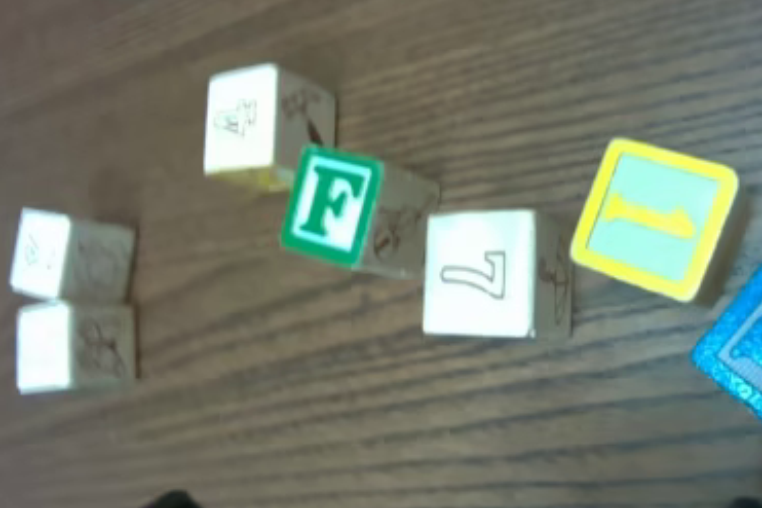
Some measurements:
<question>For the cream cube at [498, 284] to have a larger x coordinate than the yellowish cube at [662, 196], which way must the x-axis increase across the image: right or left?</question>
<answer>left</answer>
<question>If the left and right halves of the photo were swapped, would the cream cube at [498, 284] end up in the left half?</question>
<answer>yes</answer>
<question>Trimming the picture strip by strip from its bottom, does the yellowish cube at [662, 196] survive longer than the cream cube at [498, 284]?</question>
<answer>yes</answer>
